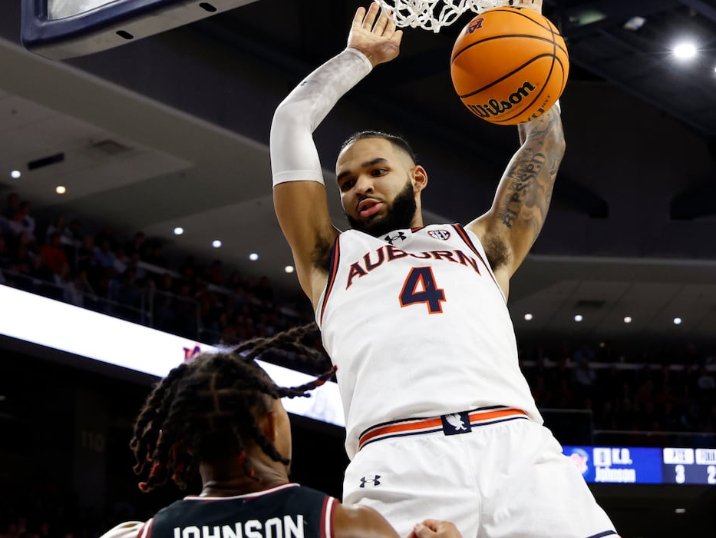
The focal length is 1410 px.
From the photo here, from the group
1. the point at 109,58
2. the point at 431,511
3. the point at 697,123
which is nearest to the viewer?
the point at 431,511

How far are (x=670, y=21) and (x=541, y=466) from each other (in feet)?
52.0

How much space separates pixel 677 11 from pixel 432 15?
1398cm

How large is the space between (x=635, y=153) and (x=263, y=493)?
2246cm

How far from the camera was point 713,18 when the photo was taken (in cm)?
1800

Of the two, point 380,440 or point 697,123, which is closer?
point 380,440

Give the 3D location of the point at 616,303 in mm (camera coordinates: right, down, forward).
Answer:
(4843, 655, 26347)

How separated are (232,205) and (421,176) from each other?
58.4ft

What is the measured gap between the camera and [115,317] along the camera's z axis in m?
18.6

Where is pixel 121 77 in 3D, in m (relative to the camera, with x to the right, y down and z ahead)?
(-3.00, -2.43, 17.91)

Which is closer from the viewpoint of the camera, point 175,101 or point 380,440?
point 380,440

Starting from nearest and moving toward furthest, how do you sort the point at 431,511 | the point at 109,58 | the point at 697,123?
the point at 431,511, the point at 109,58, the point at 697,123

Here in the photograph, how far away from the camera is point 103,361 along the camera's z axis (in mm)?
18338

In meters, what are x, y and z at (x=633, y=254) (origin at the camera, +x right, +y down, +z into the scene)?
(4.66, -0.24, 23.81)

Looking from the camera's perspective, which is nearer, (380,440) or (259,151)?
(380,440)

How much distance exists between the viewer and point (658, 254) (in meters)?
23.9

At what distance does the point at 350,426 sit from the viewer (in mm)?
3934

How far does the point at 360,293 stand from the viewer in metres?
3.98

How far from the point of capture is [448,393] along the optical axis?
3708 millimetres

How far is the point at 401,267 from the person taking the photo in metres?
3.96

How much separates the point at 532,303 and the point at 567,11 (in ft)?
28.6

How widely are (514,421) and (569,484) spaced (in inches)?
8.6

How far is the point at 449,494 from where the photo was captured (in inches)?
140
